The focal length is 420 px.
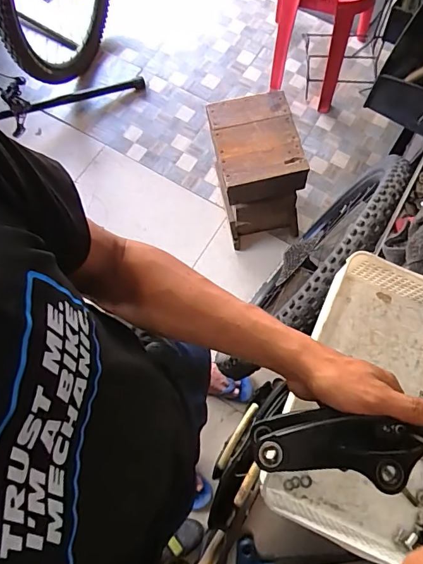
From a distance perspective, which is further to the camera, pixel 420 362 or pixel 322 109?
pixel 322 109

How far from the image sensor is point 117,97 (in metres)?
1.75

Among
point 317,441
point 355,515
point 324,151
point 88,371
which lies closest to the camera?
point 88,371

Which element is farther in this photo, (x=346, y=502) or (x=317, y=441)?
(x=346, y=502)

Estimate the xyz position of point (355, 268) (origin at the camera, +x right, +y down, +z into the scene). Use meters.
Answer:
(0.208, -0.021, 0.588)

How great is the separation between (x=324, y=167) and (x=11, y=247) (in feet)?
5.10

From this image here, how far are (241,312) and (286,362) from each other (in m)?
0.07

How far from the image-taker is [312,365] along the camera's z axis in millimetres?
379

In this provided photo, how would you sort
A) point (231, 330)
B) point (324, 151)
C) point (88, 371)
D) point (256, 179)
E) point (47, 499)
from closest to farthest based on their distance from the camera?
point (47, 499), point (88, 371), point (231, 330), point (256, 179), point (324, 151)

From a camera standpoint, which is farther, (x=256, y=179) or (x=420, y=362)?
(x=256, y=179)

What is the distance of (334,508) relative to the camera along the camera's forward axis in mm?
549

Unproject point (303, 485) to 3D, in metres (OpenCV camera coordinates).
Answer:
(0.120, 0.258, 0.553)

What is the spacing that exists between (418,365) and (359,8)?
1313 mm

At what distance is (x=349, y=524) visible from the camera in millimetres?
540

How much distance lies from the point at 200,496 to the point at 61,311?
4.001ft

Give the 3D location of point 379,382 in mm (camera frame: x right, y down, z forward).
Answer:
(149, 87, 365)

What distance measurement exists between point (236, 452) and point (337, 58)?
4.622 feet

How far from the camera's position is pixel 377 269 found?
565 mm

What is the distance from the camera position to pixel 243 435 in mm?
887

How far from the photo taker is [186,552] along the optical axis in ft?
4.18

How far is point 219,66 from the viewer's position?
5.788 ft

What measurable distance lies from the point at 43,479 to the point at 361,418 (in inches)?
9.88

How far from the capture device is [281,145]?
1216 millimetres
